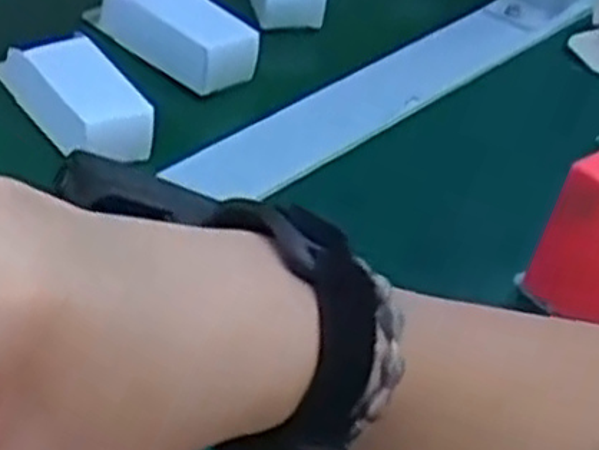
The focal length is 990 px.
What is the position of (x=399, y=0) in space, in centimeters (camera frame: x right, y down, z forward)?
(7.7, -17.6, 81.2)

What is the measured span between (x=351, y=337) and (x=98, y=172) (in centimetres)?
8.3

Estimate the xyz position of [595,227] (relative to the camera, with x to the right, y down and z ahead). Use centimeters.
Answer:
(11.9, 0.2, 41.8)

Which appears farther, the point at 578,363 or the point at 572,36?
the point at 572,36

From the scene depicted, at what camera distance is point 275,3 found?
0.683 metres

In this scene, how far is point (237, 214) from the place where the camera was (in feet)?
0.780

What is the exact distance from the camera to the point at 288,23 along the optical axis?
0.692 meters

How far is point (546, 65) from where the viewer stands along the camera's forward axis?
0.674 meters

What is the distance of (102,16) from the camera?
0.665 metres

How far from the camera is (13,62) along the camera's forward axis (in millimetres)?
584

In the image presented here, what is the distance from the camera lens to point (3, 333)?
0.159 meters

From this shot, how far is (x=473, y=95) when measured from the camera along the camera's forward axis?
2.126 ft

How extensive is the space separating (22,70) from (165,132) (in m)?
0.108

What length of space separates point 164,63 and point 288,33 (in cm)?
10.2

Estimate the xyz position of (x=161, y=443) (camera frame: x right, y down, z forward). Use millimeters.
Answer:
(-27, 43, 192)

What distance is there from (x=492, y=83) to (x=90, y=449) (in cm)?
51.6

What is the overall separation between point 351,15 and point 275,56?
212 millimetres

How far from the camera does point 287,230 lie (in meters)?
0.232

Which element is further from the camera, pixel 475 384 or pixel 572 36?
pixel 572 36

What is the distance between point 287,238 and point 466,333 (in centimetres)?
10.1
